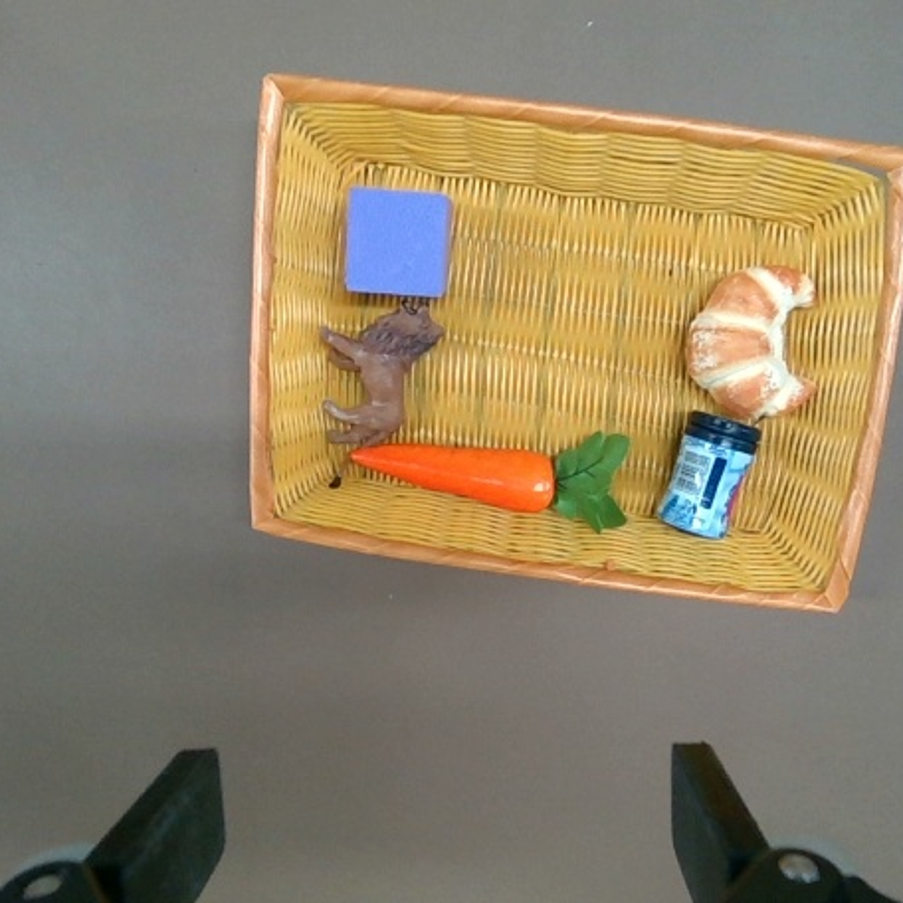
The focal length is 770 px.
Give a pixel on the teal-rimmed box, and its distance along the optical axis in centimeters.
Not visible

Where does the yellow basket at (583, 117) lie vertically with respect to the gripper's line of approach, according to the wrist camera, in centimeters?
up 24

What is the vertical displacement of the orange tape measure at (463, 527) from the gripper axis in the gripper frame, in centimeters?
Not in the image

